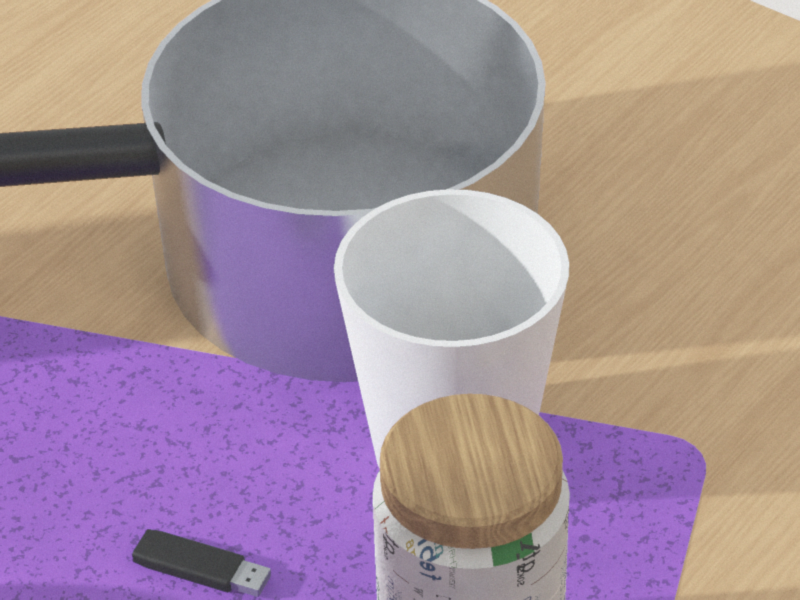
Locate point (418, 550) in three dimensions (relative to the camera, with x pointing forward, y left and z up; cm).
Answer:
(84.4, -0.6, -8.5)

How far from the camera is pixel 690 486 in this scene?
1004mm

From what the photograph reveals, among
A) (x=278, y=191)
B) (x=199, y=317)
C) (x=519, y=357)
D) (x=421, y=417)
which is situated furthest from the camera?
(x=278, y=191)

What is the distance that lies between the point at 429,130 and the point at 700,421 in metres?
0.211

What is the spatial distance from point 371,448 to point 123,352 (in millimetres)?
122

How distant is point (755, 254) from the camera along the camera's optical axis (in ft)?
3.631

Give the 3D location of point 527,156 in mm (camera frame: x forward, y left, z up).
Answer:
(1028, -53, 59)

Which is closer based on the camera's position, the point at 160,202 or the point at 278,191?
the point at 160,202

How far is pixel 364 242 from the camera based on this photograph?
97.3 cm

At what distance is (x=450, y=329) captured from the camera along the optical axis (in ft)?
3.343

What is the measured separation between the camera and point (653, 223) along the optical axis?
3.686 feet

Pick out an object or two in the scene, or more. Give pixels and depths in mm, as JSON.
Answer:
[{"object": "cup", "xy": [449, 294], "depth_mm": 1009}, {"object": "USB stick", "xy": [199, 563], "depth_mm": 970}]

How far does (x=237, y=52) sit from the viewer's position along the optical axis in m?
1.117

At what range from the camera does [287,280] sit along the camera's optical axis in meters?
1.015

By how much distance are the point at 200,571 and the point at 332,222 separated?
0.147 metres

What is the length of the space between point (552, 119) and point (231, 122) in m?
0.155

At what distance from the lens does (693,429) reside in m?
1.028

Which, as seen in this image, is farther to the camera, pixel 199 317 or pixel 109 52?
pixel 109 52
